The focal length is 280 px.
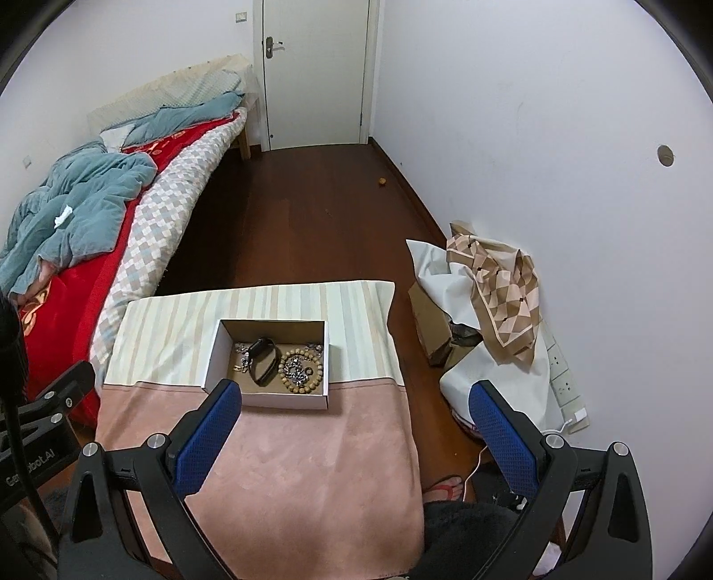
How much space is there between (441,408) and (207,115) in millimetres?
2012

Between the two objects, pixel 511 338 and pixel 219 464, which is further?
pixel 511 338

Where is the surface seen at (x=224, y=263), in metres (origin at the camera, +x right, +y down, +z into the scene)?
(-0.606, -0.185, 1.182)

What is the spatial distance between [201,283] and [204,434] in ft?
3.998

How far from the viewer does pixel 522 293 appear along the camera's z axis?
699 mm

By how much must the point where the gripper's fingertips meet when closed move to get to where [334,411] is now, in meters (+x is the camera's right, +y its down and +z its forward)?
(-0.031, 0.128, 0.269)

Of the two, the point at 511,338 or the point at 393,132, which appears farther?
the point at 393,132

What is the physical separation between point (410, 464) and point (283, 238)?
46.94 inches

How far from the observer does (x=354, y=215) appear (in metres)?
1.454

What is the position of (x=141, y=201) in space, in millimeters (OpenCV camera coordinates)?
(-723, -346, 678)

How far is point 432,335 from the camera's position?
0.853 m

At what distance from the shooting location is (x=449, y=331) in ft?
2.571

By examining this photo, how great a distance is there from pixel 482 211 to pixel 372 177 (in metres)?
1.053

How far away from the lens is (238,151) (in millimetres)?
1943

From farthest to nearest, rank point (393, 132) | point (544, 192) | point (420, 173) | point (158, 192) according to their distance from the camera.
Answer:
point (393, 132), point (420, 173), point (158, 192), point (544, 192)

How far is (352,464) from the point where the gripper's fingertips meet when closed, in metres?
0.294

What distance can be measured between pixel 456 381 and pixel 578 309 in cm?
41.9

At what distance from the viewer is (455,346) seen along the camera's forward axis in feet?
2.520

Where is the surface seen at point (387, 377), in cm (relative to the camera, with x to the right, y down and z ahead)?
(5.6, 12.2, 43.7)

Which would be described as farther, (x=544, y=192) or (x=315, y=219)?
(x=315, y=219)

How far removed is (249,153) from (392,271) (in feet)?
5.521

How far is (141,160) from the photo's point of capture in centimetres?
70.3

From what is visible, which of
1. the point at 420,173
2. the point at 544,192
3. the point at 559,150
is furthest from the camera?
the point at 420,173

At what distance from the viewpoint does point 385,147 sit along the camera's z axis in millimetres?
1855

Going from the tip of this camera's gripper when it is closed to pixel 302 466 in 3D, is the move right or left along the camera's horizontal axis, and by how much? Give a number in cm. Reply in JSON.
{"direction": "left", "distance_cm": 7.6}

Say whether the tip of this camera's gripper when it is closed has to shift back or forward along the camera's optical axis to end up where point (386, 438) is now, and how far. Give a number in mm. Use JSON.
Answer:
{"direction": "forward", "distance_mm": 246}

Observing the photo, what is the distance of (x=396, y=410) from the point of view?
0.404 m
